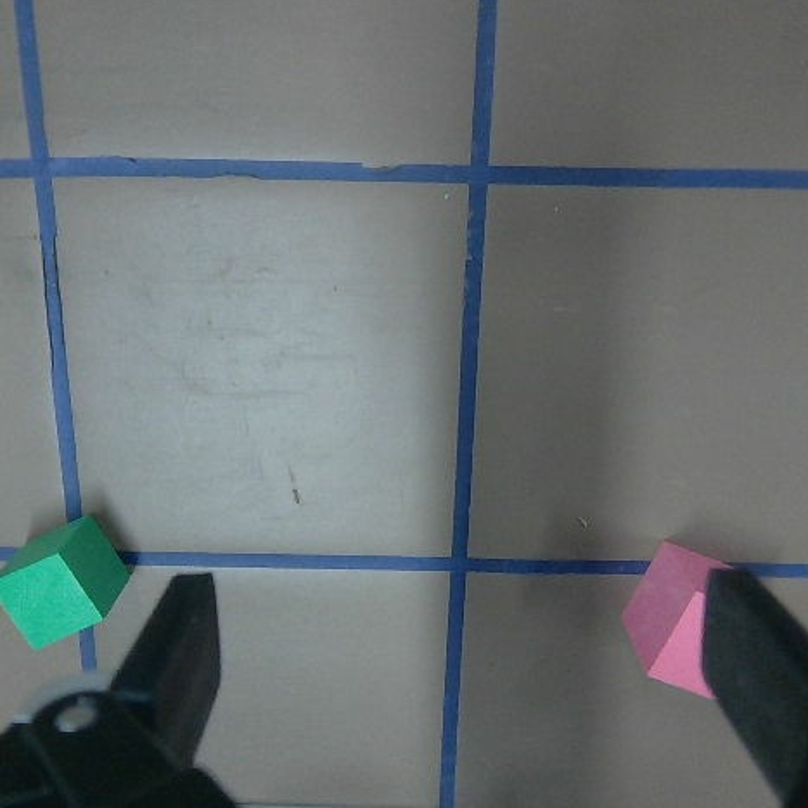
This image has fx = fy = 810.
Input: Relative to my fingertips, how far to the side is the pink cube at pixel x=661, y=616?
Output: Right: 13.3 cm.
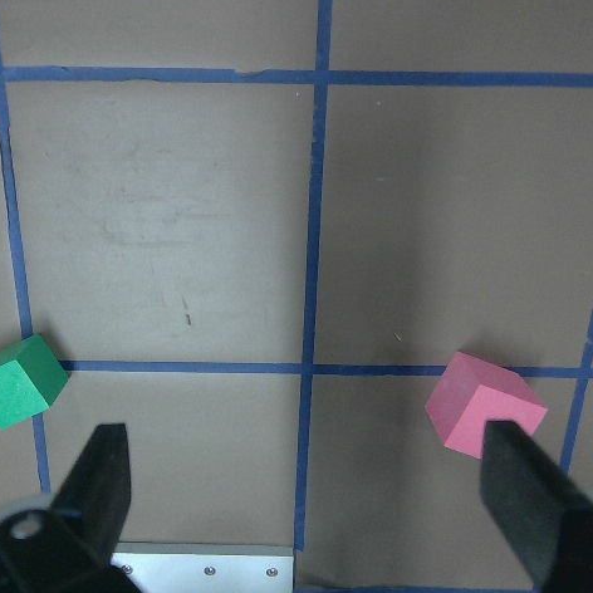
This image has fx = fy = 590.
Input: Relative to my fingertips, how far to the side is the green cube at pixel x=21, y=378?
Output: Left: 20.3 cm.
